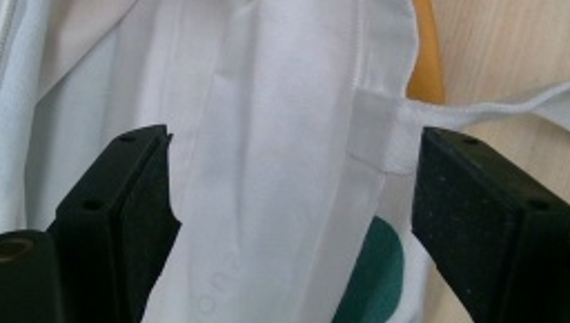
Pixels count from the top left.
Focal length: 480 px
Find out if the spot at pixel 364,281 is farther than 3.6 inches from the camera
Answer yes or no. Yes.
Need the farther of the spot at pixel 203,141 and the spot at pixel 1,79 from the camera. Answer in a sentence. The spot at pixel 203,141 sits farther back.
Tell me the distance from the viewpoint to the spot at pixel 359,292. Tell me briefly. 7.4 inches or so.
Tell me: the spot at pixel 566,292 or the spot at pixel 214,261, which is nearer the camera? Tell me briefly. The spot at pixel 566,292, it seems.
